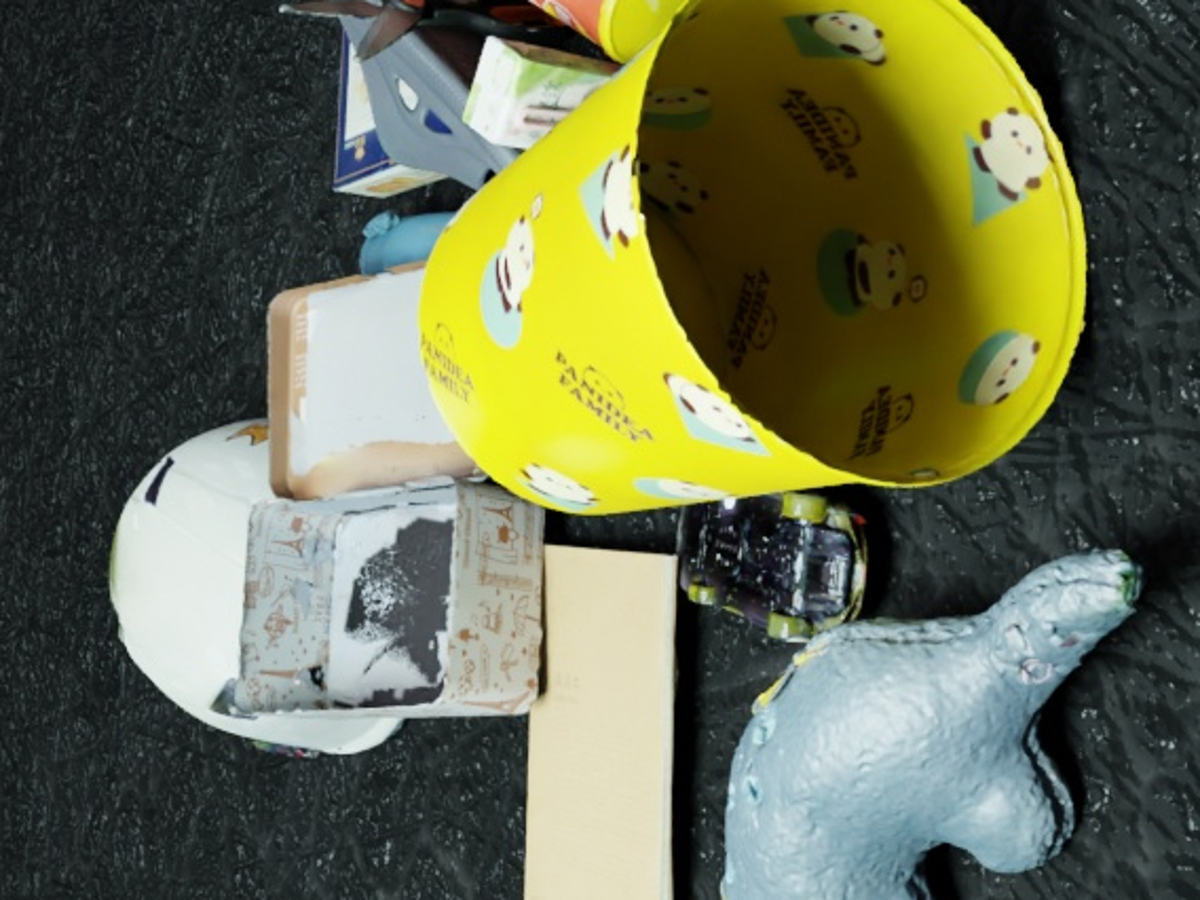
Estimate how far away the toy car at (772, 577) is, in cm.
96.4
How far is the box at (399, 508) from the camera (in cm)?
114.0
